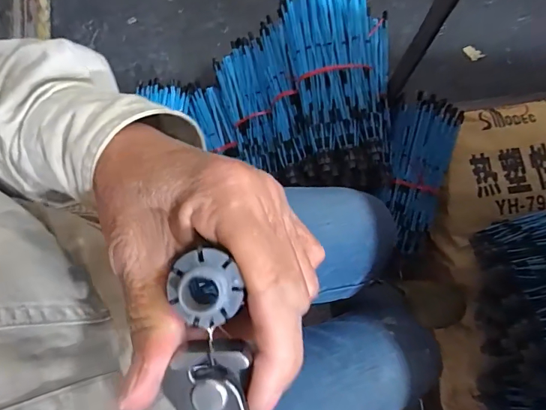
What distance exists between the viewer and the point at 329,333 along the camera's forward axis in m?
0.46

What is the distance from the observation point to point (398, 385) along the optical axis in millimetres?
432

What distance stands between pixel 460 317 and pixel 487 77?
588mm

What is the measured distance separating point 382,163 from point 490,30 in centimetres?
56.7

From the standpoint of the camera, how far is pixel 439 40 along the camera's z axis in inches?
42.24

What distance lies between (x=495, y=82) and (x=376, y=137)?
0.51m

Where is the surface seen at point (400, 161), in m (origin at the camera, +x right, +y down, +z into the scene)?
(0.230, -0.079, 0.760)

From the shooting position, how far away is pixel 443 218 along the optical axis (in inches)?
32.81

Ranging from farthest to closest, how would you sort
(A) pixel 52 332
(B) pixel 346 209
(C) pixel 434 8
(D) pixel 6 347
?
(C) pixel 434 8
(B) pixel 346 209
(A) pixel 52 332
(D) pixel 6 347

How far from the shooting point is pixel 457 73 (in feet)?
3.44

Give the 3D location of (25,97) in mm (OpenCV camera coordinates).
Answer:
(-121, -52, 207)

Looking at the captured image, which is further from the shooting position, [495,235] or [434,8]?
[495,235]

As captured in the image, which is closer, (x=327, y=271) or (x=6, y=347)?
(x=6, y=347)

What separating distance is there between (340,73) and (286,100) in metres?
0.12

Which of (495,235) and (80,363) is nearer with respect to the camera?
(80,363)

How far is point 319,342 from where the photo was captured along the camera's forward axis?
0.46 m

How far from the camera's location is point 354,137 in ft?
2.25

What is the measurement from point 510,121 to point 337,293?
0.59 meters

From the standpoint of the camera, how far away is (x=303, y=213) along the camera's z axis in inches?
17.96

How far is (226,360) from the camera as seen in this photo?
0.13 m

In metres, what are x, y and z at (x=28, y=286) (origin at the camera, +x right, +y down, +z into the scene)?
(-0.105, 0.035, 0.182)

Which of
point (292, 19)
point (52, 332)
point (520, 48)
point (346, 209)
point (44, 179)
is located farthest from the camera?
point (520, 48)

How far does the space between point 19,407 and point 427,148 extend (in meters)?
0.74
